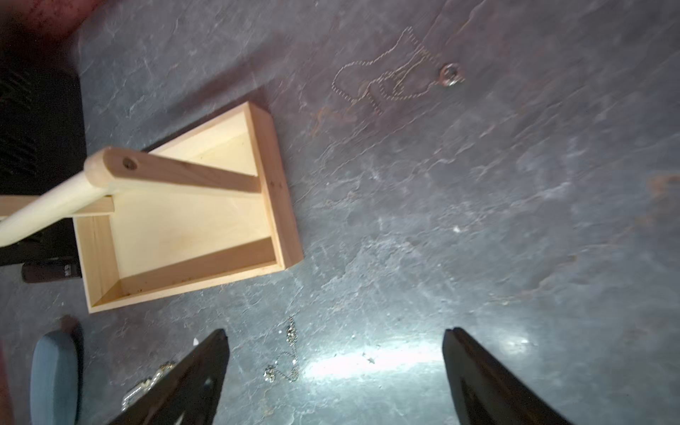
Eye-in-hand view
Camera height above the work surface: 22.5 centimetres
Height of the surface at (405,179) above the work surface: 0.0 centimetres
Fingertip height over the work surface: 13.5 centimetres
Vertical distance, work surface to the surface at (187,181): 11.3 centimetres
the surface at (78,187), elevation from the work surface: 14.9 centimetres
